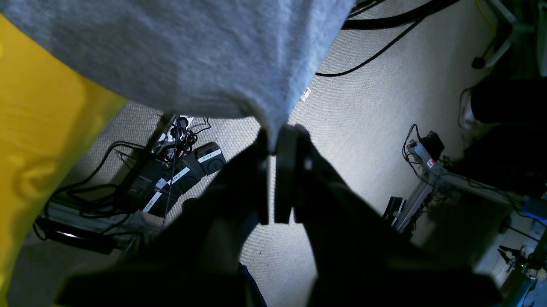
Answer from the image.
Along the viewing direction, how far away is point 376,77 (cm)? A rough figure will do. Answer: I'd say 132 cm.
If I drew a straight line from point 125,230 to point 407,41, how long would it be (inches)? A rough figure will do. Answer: They're about 69 in apart.
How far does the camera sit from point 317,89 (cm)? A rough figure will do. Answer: It's about 118 cm away.
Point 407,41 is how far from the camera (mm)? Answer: Looks like 1332 mm.
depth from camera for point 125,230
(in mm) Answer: Close to 996 mm.
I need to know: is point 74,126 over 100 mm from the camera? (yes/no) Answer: Yes.
